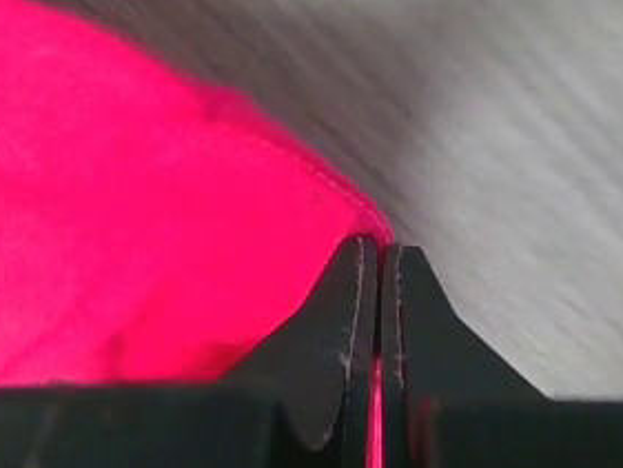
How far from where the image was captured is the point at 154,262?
8.12 inches

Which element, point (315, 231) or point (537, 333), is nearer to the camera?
point (315, 231)

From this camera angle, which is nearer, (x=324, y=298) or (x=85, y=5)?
(x=324, y=298)

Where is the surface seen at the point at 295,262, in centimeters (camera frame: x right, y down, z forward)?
(-0.3, 0.6, 19.8)

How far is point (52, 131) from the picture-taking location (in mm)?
197

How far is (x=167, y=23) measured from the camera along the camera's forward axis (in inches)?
7.87

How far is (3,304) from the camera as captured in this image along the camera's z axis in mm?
215

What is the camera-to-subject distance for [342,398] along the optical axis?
8.3 cm

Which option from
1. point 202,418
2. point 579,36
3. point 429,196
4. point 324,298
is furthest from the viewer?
point 429,196

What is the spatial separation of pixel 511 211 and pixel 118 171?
94mm

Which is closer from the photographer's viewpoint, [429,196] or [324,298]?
[324,298]

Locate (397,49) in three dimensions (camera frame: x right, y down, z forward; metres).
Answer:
(0.020, -0.042, 0.196)

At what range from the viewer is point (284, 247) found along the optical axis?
197 millimetres

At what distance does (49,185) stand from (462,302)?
10.6 cm

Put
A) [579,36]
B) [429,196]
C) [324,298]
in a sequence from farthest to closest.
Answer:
1. [429,196]
2. [579,36]
3. [324,298]

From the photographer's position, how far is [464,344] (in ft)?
0.317

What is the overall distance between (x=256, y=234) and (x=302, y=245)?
0.011m

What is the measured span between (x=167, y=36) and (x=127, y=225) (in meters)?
0.044

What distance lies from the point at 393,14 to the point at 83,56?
68mm

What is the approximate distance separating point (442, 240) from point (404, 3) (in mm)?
62

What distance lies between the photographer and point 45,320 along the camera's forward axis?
214mm

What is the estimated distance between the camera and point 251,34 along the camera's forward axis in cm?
19.9

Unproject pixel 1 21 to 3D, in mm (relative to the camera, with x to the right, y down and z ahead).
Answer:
(-65, -45, 185)
